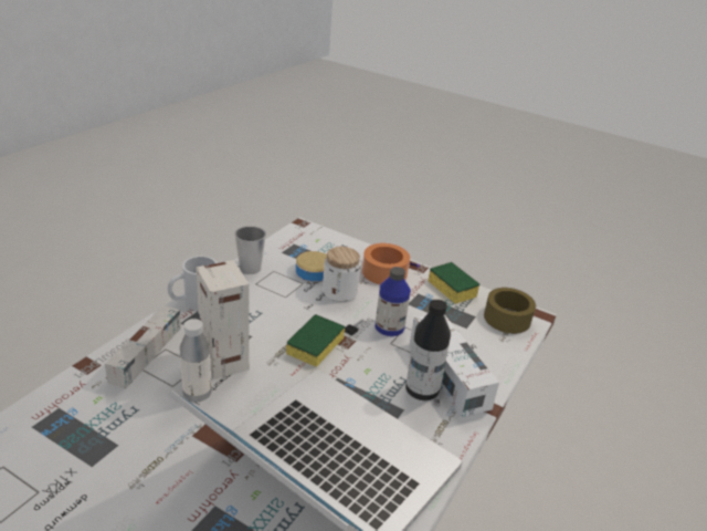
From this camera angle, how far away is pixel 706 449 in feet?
8.000

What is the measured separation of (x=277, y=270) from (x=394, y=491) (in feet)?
2.126

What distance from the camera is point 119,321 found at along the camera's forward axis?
2.775 m

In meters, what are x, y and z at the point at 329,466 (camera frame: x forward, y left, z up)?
(1.033, 0.037, -0.315)

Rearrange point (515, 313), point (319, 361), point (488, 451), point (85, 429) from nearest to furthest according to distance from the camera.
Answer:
1. point (85, 429)
2. point (319, 361)
3. point (515, 313)
4. point (488, 451)

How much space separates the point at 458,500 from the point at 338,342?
1.118 metres

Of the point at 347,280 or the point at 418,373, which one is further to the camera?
the point at 347,280

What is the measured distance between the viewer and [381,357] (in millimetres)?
1281

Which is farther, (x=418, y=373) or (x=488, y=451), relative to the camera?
(x=488, y=451)

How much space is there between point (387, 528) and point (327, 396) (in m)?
0.276

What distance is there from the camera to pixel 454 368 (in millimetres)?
1170

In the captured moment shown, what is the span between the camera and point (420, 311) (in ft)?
4.658

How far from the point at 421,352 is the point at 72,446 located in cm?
58.6

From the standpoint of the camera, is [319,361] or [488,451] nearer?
[319,361]

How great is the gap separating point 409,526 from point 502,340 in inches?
20.02

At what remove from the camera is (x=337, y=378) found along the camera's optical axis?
1221 millimetres

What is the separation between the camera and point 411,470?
1.041 m

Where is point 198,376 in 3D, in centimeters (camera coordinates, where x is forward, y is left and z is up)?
(111.1, 26.2, -18.8)

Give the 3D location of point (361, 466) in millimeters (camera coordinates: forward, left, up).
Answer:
(1040, -13, -317)

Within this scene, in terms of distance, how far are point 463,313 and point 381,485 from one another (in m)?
0.514

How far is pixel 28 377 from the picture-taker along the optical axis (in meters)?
2.455

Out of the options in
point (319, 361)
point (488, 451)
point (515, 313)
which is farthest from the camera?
point (488, 451)

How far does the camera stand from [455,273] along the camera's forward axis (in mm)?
1489
